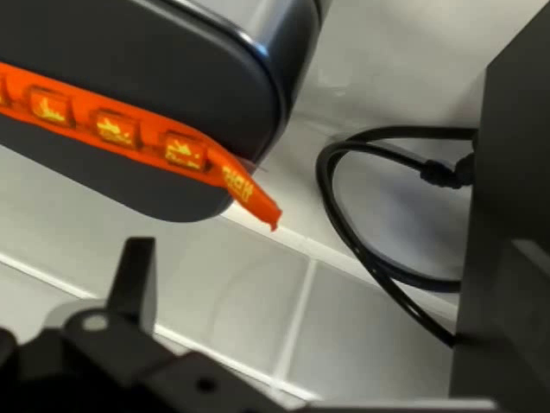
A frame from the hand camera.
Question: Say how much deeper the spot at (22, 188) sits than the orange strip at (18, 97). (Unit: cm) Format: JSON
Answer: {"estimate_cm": 17.7}

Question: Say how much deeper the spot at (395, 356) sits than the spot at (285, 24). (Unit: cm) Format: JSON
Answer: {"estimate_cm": 26.3}

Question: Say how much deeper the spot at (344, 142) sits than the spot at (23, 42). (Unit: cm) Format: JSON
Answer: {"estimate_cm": 23.2}

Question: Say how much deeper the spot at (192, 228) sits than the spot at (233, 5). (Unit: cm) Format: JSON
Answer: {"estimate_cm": 26.1}

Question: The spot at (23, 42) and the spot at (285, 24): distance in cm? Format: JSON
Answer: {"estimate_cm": 9.1}

